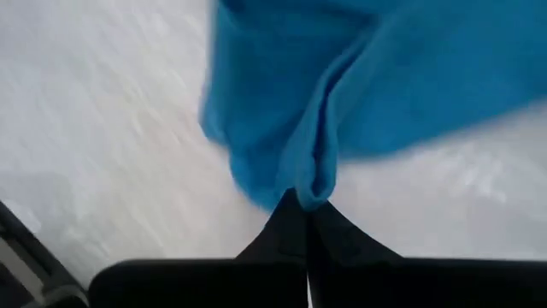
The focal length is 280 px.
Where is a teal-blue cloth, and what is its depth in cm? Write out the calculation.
Location: (348, 78)
Opposite edges: (203, 104), (528, 104)
Size in pixels = 528 - 203 = 325 px
True size ≈ 18.4 cm
Distance = focal length · true size / size in pixels = 280 · 18.4 / 325 = 15.9 cm
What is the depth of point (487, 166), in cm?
14.9
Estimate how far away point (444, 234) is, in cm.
15.0
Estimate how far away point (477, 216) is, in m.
0.147
